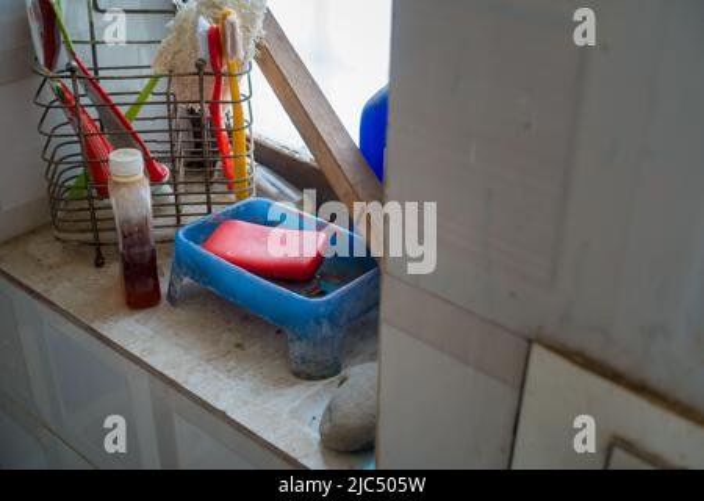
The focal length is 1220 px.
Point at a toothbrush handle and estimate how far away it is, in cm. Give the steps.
Location: (218, 104)
Edges: (211, 27), (227, 188)
Span in pixels = sqrt((227 - 211)**2 + (188 - 27)**2) = 162 px
Real span ~ 11.7 cm
Depth = focal length * real span / span in pixels = 1220 * 11.7 / 162 = 88.1 cm
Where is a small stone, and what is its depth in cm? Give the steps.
Location: (352, 410)
Edges: (340, 451), (365, 364)
Span in pixels = sqrt((365 - 340)**2 + (451 - 364)**2) = 91 px
Real span ~ 5.5 cm
Depth = focal length * real span / span in pixels = 1220 * 5.5 / 91 = 73.7 cm
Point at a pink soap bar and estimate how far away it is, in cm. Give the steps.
Location: (268, 249)
Edges: (207, 240), (321, 259)
Span in pixels = sqrt((321 - 207)**2 + (259 - 240)**2) = 116 px
Real span ~ 7.9 cm
Depth = focal length * real span / span in pixels = 1220 * 7.9 / 116 = 83.1 cm
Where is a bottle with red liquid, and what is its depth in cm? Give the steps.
Location: (133, 227)
Edges: (124, 149), (144, 307)
Span in pixels = sqrt((144 - 124)**2 + (307 - 149)**2) = 159 px
Real span ~ 10.8 cm
Depth = focal length * real span / span in pixels = 1220 * 10.8 / 159 = 82.9 cm
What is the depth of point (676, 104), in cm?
52.3
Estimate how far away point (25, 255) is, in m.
0.92
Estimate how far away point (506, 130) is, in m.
0.56
